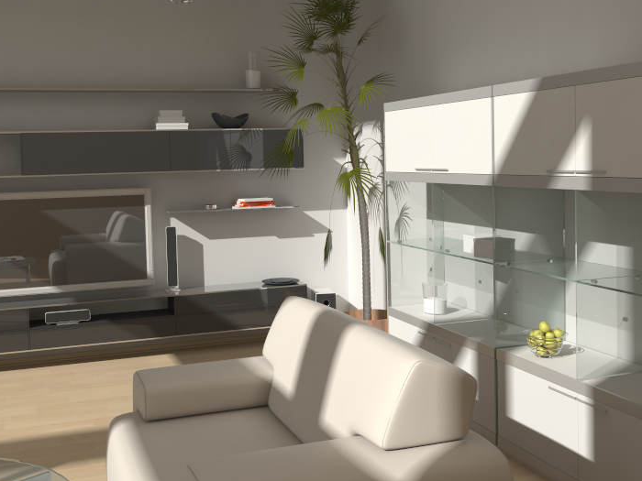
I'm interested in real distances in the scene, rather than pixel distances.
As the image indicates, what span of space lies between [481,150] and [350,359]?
64.2 inches

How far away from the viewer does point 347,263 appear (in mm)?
6713

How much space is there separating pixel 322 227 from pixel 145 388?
3559 mm

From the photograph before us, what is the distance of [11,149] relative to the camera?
226 inches

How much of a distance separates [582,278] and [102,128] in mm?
3854

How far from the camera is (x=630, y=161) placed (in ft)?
9.81

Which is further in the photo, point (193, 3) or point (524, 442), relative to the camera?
point (193, 3)

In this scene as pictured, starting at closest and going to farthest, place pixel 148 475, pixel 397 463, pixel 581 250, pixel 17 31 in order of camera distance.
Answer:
1. pixel 397 463
2. pixel 148 475
3. pixel 581 250
4. pixel 17 31

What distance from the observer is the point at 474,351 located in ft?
13.5

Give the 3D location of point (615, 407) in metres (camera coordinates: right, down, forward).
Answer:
(1.13, 0.64, 3.17)

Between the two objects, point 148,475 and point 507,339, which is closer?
point 148,475

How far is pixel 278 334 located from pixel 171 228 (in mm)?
2867

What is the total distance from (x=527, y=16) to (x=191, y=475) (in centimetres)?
298

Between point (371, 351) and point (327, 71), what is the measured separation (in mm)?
4247

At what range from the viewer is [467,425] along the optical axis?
249 cm

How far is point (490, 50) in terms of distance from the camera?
4.53 metres

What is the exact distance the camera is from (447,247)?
14.7ft

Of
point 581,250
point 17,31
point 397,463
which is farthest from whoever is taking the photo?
point 17,31

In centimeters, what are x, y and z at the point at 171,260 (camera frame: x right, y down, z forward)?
(-112, 15, 607)

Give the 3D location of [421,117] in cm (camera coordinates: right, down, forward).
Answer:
(56, -68, 450)

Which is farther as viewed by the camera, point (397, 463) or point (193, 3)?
point (193, 3)

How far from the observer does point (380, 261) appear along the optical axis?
20.0ft

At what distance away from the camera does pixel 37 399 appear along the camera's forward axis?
197 inches
